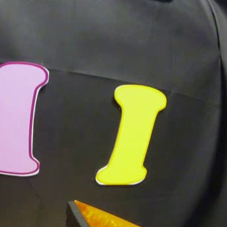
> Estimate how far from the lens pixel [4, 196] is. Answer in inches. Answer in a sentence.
From the viewpoint of this photo, pixel [4, 196] is 17 inches away.
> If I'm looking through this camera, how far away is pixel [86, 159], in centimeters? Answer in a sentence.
Seen from the camera, pixel [86, 159] lies at a depth of 49 centimeters.
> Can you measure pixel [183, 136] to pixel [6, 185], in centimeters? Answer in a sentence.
The direct distance between pixel [183, 136] and pixel [6, 185] works out to 53 centimeters.
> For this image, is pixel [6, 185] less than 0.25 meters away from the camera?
No
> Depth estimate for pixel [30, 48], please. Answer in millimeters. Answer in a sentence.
From where the picture was taken, pixel [30, 48] is about 407 millimeters away.
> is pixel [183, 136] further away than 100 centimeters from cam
No
